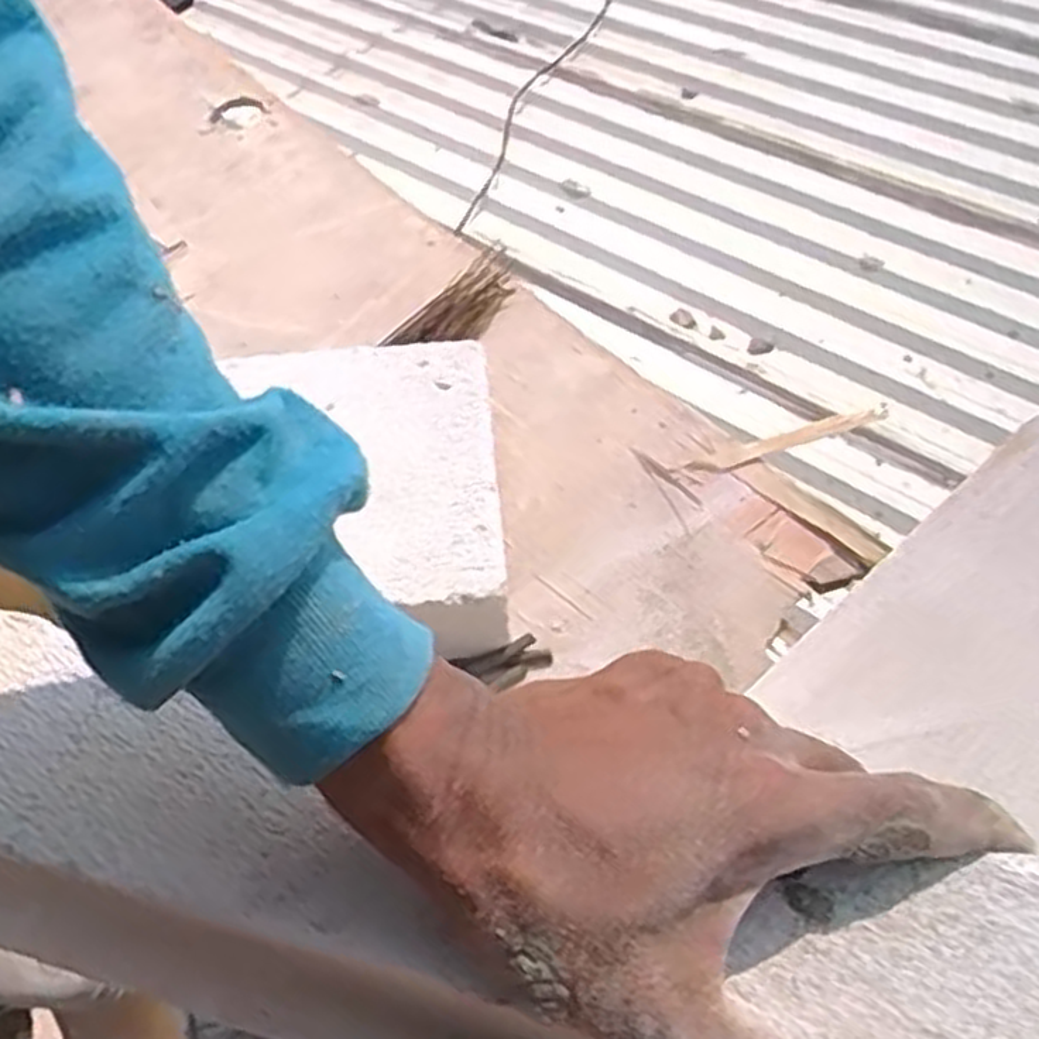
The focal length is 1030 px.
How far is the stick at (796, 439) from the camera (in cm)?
68.6
